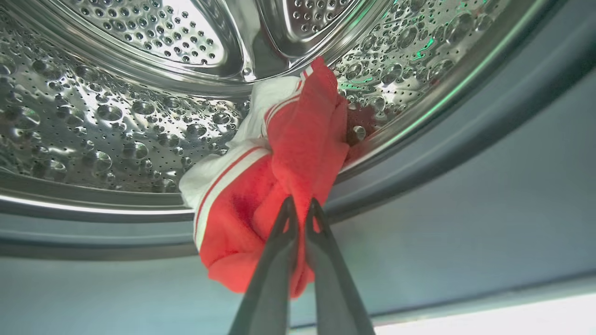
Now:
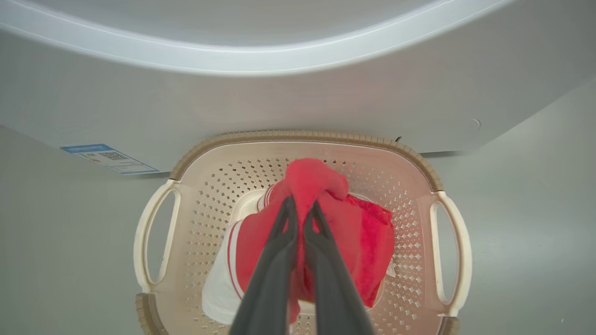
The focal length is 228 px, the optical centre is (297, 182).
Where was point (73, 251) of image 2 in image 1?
out of view
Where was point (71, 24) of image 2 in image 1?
out of view
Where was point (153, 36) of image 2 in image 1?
out of view
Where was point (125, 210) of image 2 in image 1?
out of view
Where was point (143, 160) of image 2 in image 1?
out of view
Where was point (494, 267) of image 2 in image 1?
out of view
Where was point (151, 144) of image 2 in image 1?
out of view
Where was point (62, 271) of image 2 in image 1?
out of view
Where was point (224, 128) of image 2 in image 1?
out of view
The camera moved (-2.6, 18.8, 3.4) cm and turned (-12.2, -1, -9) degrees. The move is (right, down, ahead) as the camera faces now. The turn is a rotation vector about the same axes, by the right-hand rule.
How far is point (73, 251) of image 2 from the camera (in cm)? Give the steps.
Same point in image 1: out of view, so can't triangulate
Depth ≈ 36.7 cm
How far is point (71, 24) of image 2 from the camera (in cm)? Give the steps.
Same point in image 1: out of view, so can't triangulate
Depth ≈ 13.8 cm
